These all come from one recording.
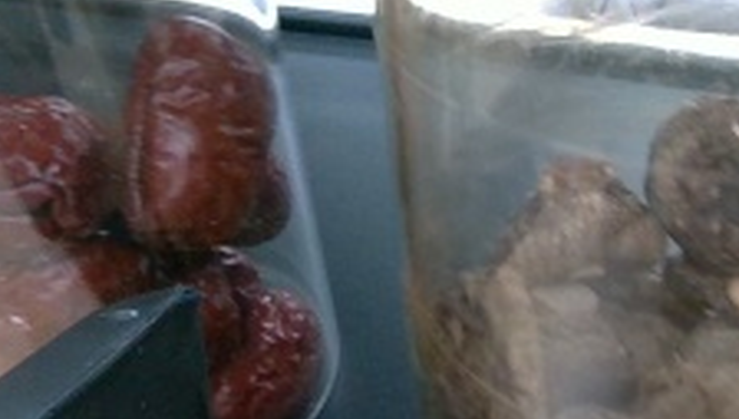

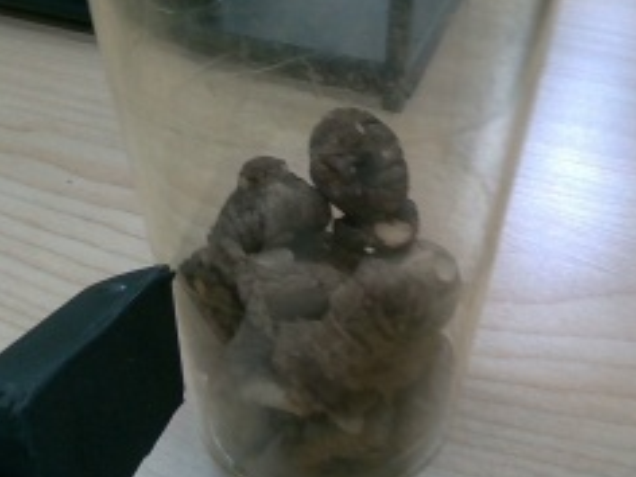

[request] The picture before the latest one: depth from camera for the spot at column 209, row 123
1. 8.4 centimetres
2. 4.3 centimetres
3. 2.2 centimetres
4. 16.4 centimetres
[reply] 1.
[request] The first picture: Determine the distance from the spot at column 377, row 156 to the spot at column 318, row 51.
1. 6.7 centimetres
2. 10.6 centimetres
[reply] 1.
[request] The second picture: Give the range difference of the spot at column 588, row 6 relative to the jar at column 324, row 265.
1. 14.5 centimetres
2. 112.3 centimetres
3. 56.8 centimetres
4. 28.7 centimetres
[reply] 4.
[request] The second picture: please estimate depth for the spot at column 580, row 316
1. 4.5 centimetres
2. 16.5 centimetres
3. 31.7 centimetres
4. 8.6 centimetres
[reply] 2.
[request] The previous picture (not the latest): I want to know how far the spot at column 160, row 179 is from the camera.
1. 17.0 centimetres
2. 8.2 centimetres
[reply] 2.
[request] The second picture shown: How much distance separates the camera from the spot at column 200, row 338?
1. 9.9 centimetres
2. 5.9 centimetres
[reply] 1.
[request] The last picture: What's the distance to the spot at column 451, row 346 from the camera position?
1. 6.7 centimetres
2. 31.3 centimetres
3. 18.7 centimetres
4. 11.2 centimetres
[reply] 4.
